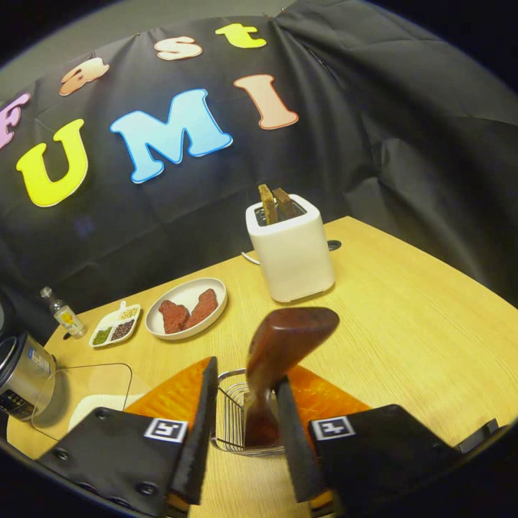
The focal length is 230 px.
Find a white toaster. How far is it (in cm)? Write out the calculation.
Pixel: (291, 248)
Opposite edges: (258, 256), (324, 237)
Size in the image = √((324 − 258)² + (256 − 237)²) = 69 px
Real size ≈ 10.9 cm
Depth = focal length × real size ÷ size in the image = 230 × 10.9 ÷ 69 = 36.3 cm
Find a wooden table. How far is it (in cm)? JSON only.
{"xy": [428, 337], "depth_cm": 21.2}
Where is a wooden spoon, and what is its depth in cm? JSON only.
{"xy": [284, 342], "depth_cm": 8.5}
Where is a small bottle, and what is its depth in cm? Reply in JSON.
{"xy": [65, 316], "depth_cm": 51.9}
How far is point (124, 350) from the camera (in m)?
0.43
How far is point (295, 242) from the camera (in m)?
0.34
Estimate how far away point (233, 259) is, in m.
0.66
